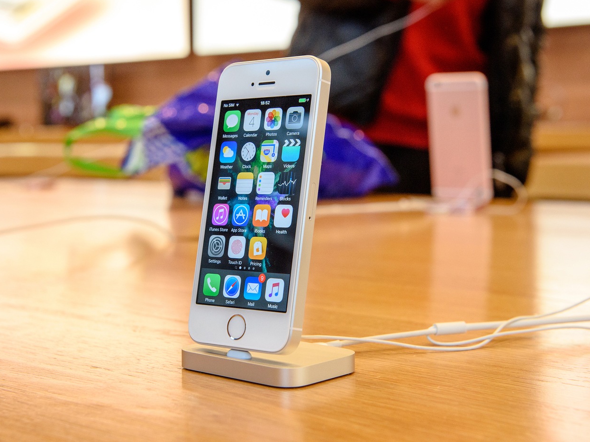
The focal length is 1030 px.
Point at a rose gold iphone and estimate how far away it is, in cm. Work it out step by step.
Pixel: (259, 204)
Edges: (241, 347), (279, 58)
Size in the image = √((279 - 241)² + (347 - 58)²) = 291 px
Physical size ≈ 13.3 cm
Depth = focal length · physical size / size in the image = 1030 · 13.3 / 291 = 47.1 cm
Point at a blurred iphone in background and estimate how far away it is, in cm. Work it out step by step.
Pixel: (459, 137)
Edges: (455, 72), (465, 205)
Size in the image = √((465 - 455)² + (205 - 72)²) = 133 px
Physical size ≈ 11.3 cm
Depth = focal length · physical size / size in the image = 1030 · 11.3 / 133 = 87.5 cm
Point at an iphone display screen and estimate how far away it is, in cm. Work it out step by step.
Pixel: (254, 202)
Edges: (239, 307), (269, 98)
Size in the image = √((269 - 239)² + (307 - 98)²) = 211 px
Physical size ≈ 9.7 cm
Depth = focal length · physical size / size in the image = 1030 · 9.7 / 211 = 47.4 cm
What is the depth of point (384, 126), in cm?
97.5
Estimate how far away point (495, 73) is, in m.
0.93
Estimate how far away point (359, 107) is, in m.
0.93
